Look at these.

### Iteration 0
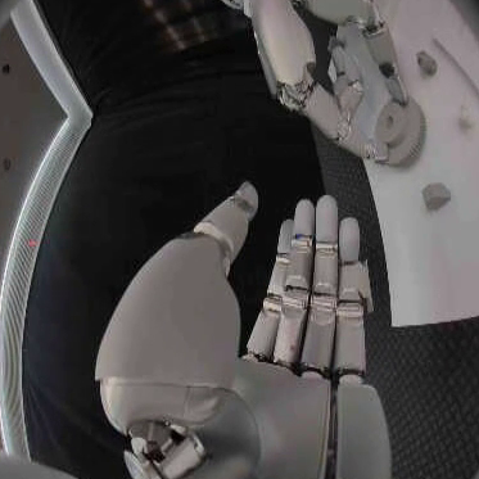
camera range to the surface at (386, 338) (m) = 0.147

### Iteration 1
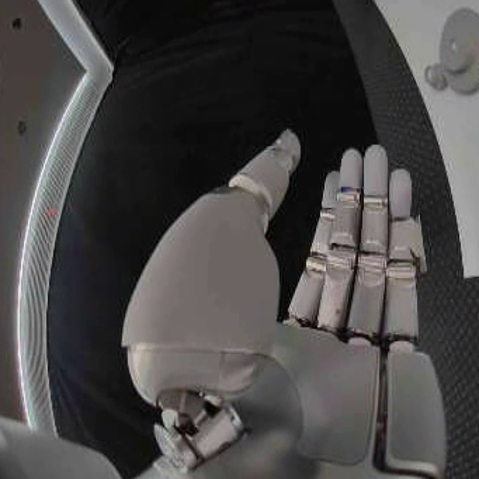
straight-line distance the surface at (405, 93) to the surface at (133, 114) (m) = 1.402
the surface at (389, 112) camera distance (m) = 0.210

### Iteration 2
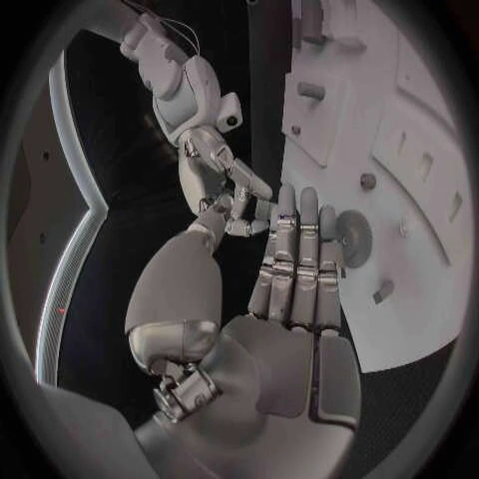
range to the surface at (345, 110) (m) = 0.105
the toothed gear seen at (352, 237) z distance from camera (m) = 0.131
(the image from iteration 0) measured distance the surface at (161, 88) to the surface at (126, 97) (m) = 0.324
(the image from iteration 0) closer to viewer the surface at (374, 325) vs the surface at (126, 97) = surface at (374, 325)
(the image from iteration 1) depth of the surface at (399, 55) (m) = 0.147
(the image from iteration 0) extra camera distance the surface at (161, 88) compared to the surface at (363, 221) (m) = 0.993
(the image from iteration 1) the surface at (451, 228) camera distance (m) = 0.110
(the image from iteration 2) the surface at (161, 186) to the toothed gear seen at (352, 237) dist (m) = 1.694
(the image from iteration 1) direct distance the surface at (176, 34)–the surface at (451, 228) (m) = 1.767
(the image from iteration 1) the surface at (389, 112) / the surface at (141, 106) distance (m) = 1.351
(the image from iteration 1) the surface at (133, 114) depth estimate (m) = 1.071
